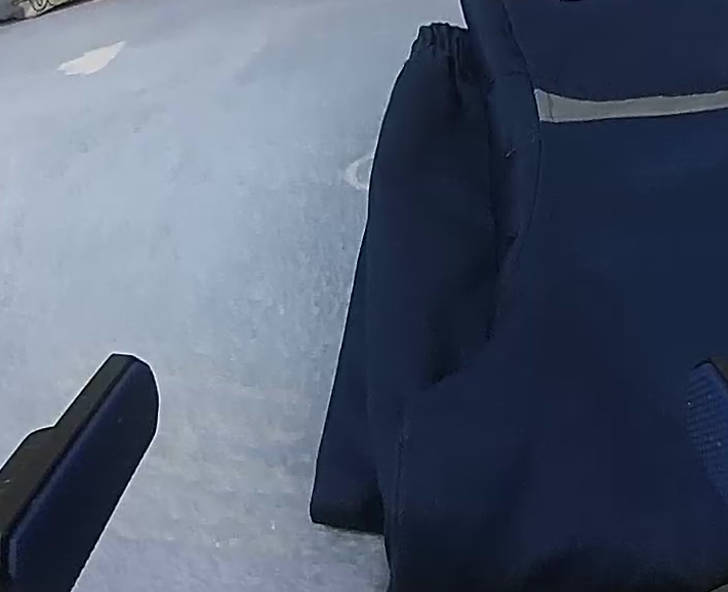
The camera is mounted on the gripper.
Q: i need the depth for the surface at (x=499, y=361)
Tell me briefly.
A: I'd say 16.9cm.
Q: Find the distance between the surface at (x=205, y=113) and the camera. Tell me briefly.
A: Close to 42.0cm.
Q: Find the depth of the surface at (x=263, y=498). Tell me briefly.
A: About 20.3cm.
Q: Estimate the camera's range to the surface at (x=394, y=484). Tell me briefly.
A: Around 15.4cm.
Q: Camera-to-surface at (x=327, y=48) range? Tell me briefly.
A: Its depth is about 48.1cm.
